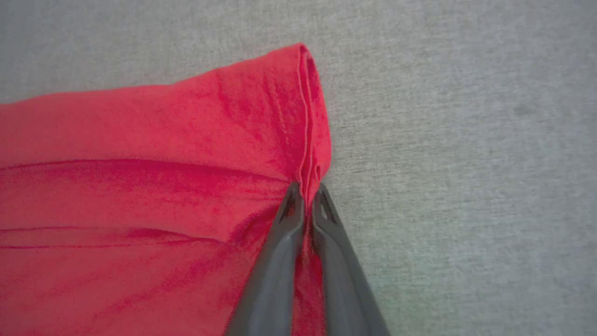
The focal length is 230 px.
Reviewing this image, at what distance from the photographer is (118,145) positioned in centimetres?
10.8

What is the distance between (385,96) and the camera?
103 mm

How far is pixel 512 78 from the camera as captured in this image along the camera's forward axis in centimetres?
9.8

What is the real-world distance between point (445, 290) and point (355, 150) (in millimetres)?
68

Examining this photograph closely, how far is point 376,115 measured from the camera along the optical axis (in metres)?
0.10

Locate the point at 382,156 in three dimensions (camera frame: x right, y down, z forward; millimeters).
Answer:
(36, -5, 100)

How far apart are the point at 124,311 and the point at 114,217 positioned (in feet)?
0.15

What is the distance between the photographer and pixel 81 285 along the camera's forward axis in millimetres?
109

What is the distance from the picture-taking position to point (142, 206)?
10.7 centimetres

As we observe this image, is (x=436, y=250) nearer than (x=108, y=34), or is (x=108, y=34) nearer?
(x=436, y=250)

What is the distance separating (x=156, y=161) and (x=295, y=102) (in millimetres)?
71

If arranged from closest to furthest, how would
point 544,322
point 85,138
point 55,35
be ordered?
point 544,322
point 85,138
point 55,35

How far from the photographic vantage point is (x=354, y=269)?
62mm

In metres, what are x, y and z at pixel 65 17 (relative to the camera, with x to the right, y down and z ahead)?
(-0.149, -0.095, 0.137)

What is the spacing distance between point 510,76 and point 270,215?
0.397ft

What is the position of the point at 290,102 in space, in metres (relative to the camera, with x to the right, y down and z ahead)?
(-0.003, -0.027, 0.098)

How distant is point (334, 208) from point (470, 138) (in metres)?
0.07

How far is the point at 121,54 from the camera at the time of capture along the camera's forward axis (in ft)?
0.41

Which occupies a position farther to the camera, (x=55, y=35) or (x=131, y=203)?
(x=55, y=35)

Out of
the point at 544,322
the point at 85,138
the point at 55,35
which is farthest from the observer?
the point at 55,35

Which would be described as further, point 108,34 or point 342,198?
point 108,34

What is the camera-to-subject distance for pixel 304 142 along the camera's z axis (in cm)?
9.8
